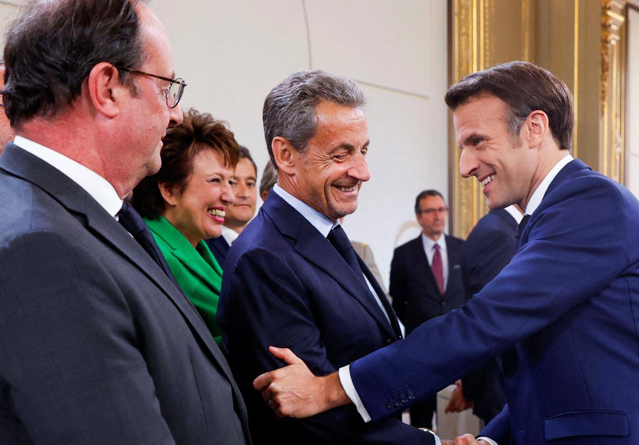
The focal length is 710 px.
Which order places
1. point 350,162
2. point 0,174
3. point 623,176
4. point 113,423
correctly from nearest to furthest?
point 113,423 → point 0,174 → point 350,162 → point 623,176

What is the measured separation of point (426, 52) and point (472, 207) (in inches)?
53.1

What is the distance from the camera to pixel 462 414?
11.4 ft

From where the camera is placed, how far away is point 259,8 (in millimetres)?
4778

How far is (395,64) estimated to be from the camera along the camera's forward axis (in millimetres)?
5659

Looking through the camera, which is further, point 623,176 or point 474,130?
point 623,176

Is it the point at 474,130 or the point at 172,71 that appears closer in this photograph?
the point at 172,71

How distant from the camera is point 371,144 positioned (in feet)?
17.7

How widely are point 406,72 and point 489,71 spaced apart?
13.5 feet

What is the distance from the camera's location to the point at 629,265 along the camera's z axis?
1.48 m

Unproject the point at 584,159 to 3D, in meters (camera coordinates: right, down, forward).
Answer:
(2.49, -0.58, 6.70)

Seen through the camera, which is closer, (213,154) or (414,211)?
(213,154)

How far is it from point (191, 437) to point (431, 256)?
12.6 feet

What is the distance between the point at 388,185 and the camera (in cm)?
554

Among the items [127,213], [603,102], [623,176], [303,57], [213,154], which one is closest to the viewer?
[127,213]

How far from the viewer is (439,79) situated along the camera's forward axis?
600cm

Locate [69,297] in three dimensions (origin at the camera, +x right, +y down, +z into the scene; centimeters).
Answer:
(-30, 9, 83)

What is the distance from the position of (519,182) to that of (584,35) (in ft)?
17.8

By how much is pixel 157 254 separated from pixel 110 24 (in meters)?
0.42

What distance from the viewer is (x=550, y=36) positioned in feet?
21.7

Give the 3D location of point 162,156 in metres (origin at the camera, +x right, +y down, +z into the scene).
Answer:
(-0.45, -0.19, 2.02)

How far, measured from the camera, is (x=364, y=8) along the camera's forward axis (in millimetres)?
5461

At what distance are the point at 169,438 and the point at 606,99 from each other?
652cm
